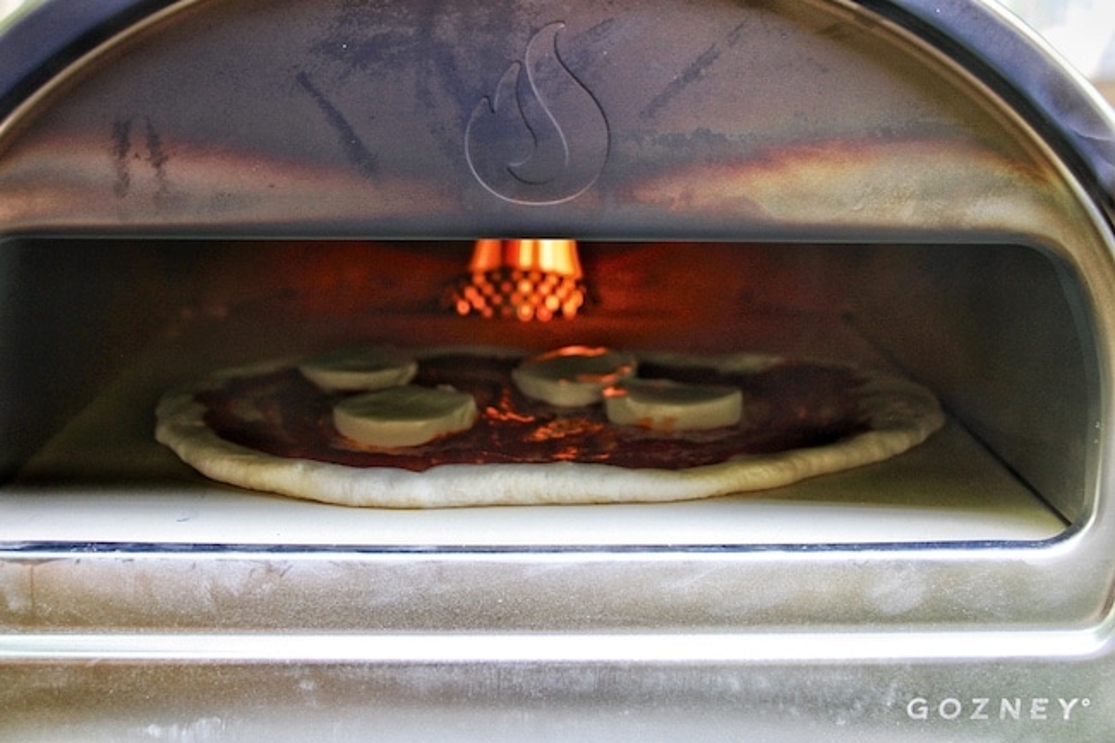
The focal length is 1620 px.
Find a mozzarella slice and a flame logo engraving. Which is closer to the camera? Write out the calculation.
Mozzarella slice: pixel (403, 416), depth ≈ 61.6 cm
Flame logo engraving: pixel (537, 131), depth ≈ 49.8 cm
Depths: 49.8 < 61.6
Closer: flame logo engraving
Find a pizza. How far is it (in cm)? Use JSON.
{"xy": [534, 422], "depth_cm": 64.2}
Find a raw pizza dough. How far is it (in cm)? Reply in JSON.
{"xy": [548, 479], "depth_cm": 55.3}
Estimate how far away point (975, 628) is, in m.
0.516
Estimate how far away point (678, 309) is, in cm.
75.6
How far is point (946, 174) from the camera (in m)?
0.498
